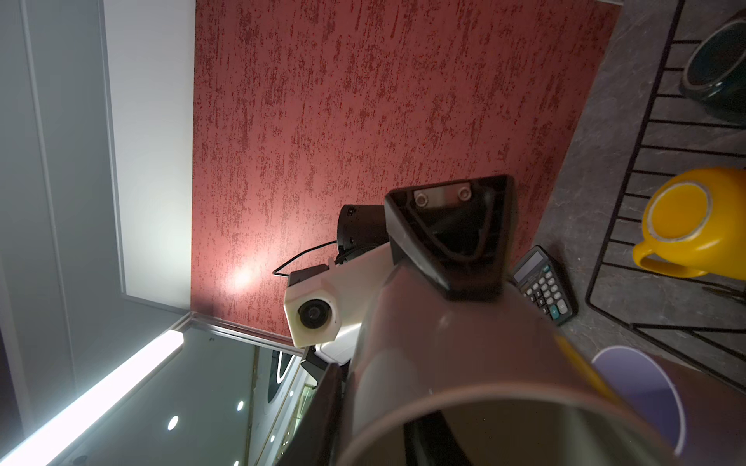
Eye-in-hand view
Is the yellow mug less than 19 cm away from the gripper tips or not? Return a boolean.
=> False
